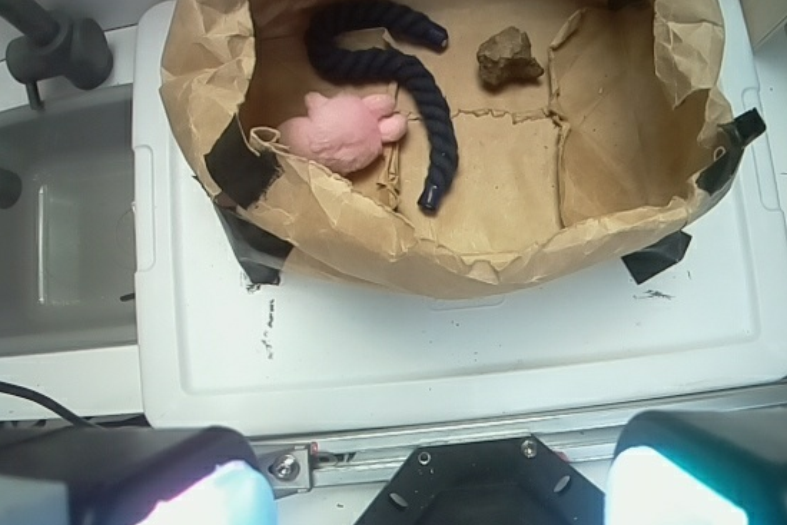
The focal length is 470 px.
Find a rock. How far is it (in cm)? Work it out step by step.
Pixel: (510, 56)
Edge pixels: (478, 72), (529, 50)
Size in the image = sqrt((529 - 478)^2 + (72 - 50)^2) = 56 px
True size ≈ 3.2 cm
Depth = focal length * true size / size in the image = 470 * 3.2 / 56 = 26.9 cm
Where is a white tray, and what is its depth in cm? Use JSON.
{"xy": [460, 342], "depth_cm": 28.7}
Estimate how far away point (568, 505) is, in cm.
25.5
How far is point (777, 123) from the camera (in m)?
0.296
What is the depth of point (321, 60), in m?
0.285
